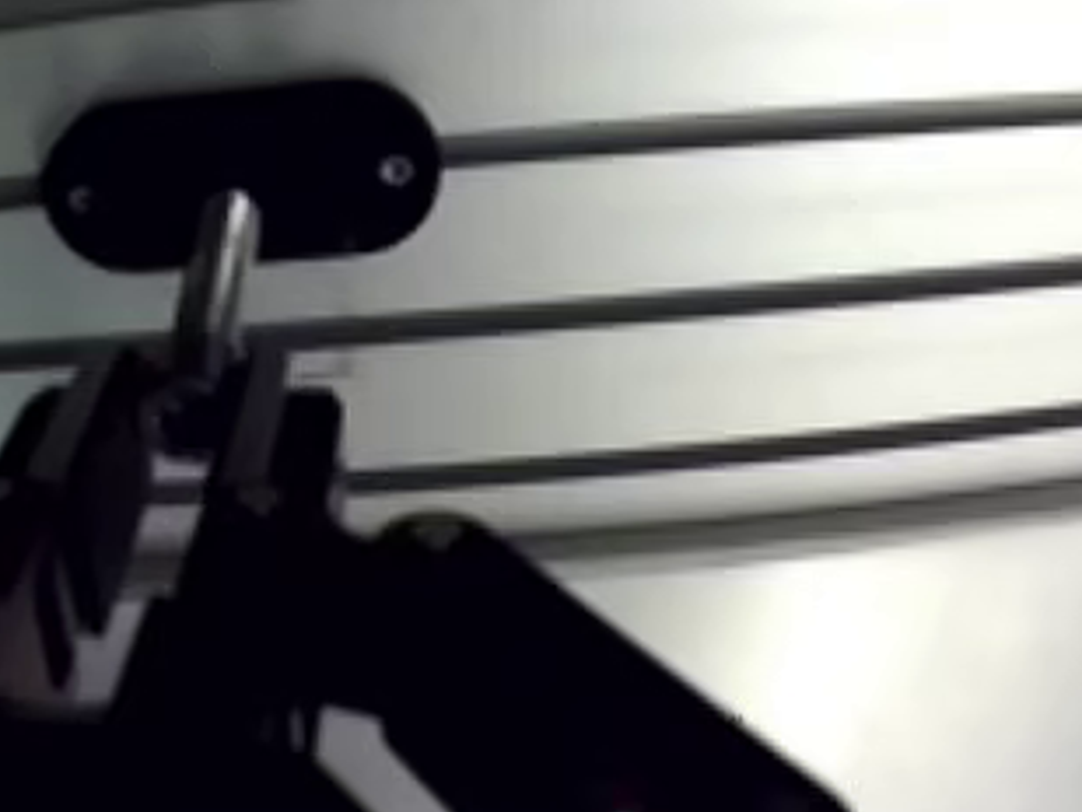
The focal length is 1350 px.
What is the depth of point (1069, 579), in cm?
39.3
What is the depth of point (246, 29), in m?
0.334
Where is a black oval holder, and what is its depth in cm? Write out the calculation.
Pixel: (316, 145)
Edges: (39, 195), (440, 158)
Size in the image = sqrt((440 - 39)^2 + (195 - 158)^2) = 403 px
True size ≈ 10.6 cm
Distance = focal length * true size / size in the image = 1350 * 10.6 / 403 = 35.5 cm
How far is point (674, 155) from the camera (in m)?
0.346
